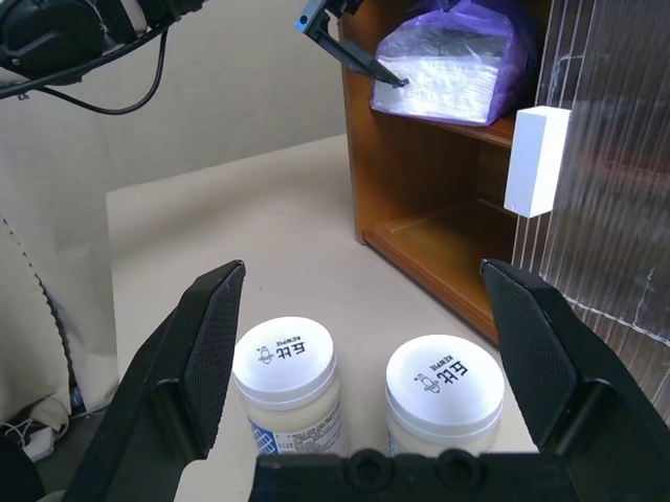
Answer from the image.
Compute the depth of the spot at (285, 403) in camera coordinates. It's about 7.1 inches away.
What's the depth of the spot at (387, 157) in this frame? Approximately 14.7 inches.
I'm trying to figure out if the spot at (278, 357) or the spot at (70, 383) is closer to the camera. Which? The spot at (278, 357) sits closer.
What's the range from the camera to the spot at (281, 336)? The spot at (281, 336) sits about 8.0 inches away.
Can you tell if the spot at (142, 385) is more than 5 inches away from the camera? No
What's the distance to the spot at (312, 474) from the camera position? That's 2.4 inches.
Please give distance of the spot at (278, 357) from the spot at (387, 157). Approximately 9.4 inches.
